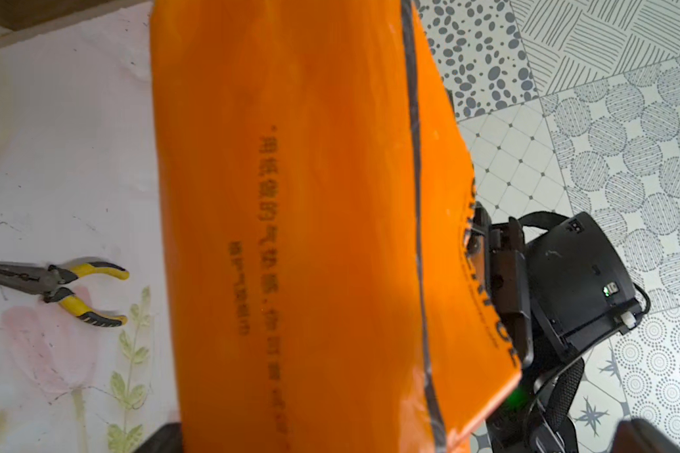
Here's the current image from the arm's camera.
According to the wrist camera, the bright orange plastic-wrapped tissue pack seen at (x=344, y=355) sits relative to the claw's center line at 28 millimetres up.
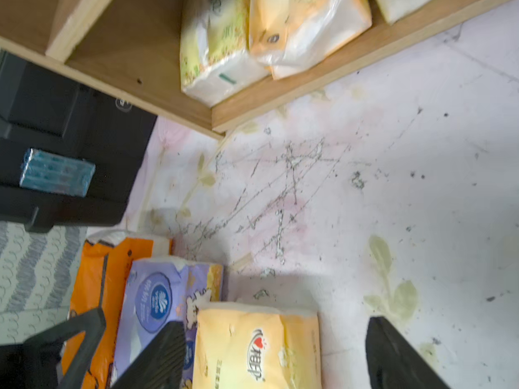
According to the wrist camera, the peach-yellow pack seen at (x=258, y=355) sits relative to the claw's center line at 91 millimetres down.
